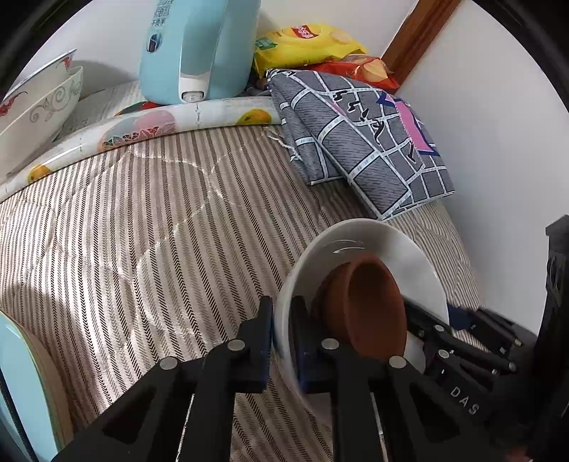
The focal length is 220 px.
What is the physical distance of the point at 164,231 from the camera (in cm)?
14.2

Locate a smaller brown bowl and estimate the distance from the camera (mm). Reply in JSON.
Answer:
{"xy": [372, 306], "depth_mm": 129}

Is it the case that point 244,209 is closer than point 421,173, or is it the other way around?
point 244,209

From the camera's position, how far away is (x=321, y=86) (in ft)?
0.595

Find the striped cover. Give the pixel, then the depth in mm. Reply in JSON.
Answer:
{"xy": [142, 231], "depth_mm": 136}

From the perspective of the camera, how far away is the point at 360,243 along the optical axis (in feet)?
0.424

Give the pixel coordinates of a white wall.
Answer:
(498, 143)

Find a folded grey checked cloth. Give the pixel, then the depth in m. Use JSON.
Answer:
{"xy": [362, 143], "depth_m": 0.156}

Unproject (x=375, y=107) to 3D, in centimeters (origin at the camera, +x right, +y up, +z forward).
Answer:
(11.7, 17.2, 21.0)

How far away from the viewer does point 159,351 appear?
0.109 metres

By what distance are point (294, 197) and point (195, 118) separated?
12.2 cm

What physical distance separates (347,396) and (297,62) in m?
0.345

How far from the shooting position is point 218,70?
0.539 ft

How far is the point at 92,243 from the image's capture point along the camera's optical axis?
11.8cm

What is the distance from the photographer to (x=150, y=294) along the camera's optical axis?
121mm

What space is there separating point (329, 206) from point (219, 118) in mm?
138

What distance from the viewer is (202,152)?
0.588 ft

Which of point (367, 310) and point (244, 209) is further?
point (244, 209)

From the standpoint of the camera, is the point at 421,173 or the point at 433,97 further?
the point at 433,97

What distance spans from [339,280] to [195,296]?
0.089 metres

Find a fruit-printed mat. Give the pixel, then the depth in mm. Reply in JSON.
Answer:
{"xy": [149, 124], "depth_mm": 150}

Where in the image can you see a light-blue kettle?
(196, 49)

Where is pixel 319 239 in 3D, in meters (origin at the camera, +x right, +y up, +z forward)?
(0.018, 0.004, 0.102)
